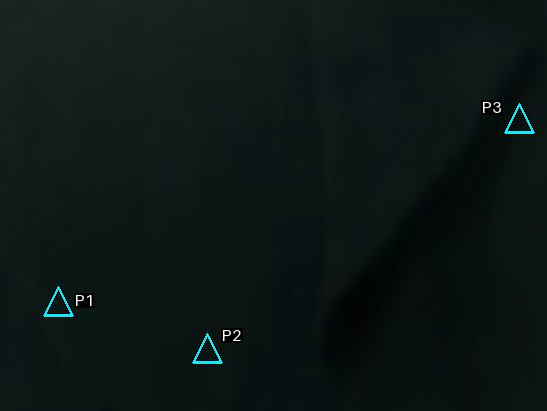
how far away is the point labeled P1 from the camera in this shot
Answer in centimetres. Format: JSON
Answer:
{"value_cm": 29.2}
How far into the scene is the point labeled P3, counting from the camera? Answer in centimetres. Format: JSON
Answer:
{"value_cm": 23.6}
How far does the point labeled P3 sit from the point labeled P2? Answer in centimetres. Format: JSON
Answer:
{"value_cm": 9.5}
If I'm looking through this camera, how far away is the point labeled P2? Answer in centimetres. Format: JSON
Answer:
{"value_cm": 26.5}
